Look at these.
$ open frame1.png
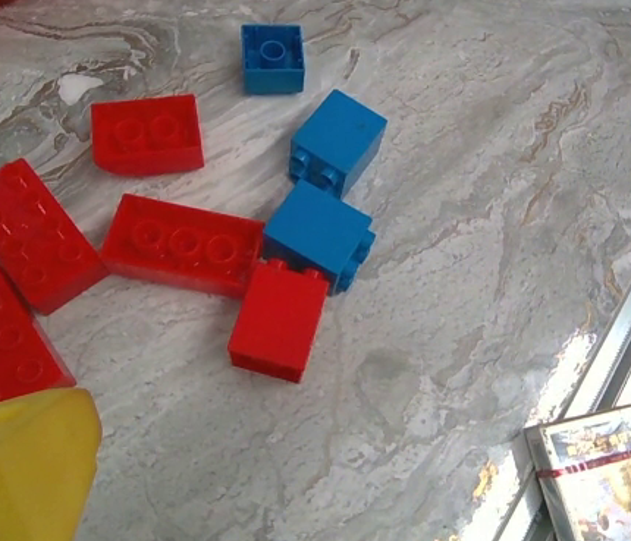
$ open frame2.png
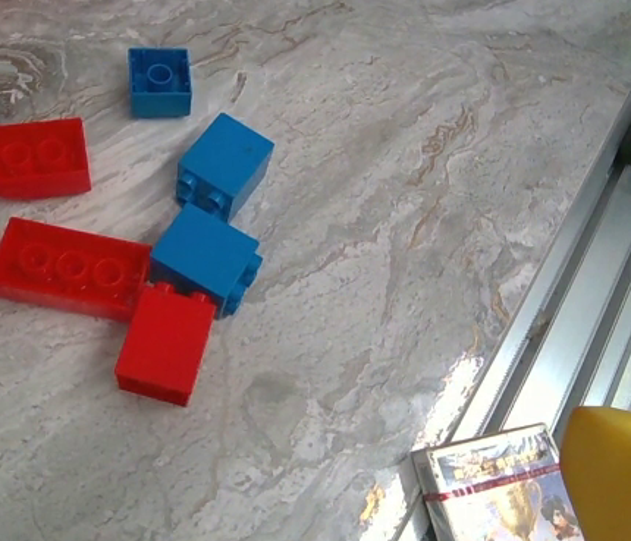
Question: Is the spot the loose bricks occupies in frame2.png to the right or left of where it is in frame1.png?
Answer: left

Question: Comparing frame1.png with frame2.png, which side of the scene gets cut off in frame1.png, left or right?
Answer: right

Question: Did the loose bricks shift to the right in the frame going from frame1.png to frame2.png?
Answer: no

